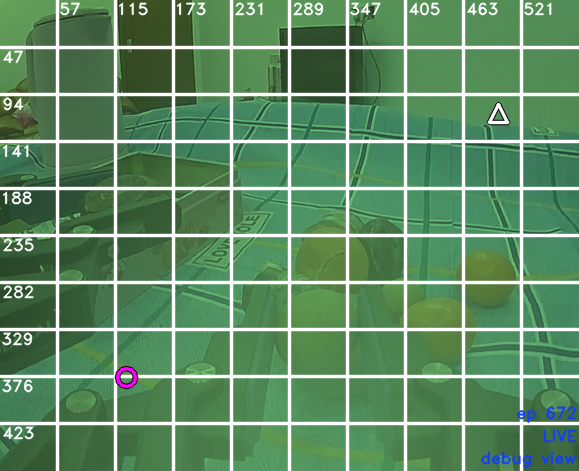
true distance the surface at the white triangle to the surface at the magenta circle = 150.5cm.
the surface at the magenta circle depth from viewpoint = 19.2cm.
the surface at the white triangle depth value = 130.0cm.
